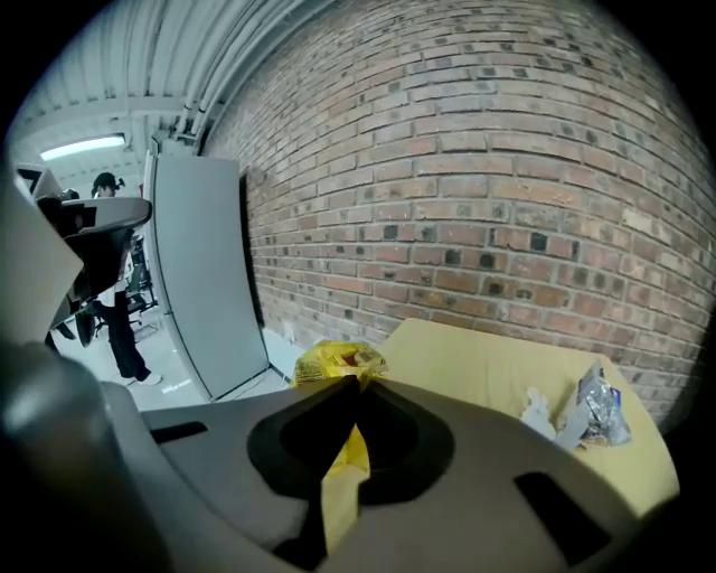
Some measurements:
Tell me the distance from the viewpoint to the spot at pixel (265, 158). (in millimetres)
approximately 697 millimetres
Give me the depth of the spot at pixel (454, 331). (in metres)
approximately 0.403 metres
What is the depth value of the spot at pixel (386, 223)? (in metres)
approximately 0.467 metres
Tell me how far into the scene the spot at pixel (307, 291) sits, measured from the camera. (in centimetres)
approximately 75.4 centimetres
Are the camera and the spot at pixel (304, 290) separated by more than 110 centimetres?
no
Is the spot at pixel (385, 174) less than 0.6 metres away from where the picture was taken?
yes
